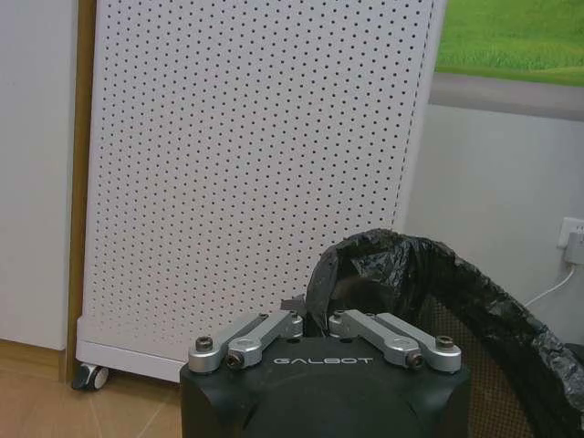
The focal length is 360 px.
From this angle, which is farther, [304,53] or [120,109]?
[120,109]

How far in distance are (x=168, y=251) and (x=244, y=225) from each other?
5.62 inches

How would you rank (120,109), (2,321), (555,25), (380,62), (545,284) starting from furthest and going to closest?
(545,284) → (555,25) → (2,321) → (120,109) → (380,62)

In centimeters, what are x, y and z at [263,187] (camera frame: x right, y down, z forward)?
(-4.9, -5.8, 57.7)

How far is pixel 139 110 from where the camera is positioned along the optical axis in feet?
1.923

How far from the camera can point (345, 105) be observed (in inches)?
21.34

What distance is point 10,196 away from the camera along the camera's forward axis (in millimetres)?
625

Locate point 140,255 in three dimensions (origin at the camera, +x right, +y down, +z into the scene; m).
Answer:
(-0.266, 0.054, 0.624)

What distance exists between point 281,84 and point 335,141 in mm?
121

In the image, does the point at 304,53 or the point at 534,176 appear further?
the point at 534,176

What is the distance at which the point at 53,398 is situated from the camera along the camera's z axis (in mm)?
639

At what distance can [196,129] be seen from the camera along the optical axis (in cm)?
57.8

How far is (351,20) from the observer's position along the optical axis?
20.60 inches

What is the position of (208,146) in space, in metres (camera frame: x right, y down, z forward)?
(-0.137, -0.125, 0.579)

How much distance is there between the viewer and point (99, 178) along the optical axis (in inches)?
24.15

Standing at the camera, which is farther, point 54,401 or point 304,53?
point 54,401

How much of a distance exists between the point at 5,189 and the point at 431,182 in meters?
0.976

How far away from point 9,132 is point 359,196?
0.598 meters

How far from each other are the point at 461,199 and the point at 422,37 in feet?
1.982

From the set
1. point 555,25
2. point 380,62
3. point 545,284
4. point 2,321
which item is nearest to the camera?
point 380,62

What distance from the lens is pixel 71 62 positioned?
57.9cm

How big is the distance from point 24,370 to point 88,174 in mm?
413

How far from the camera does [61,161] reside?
605 mm
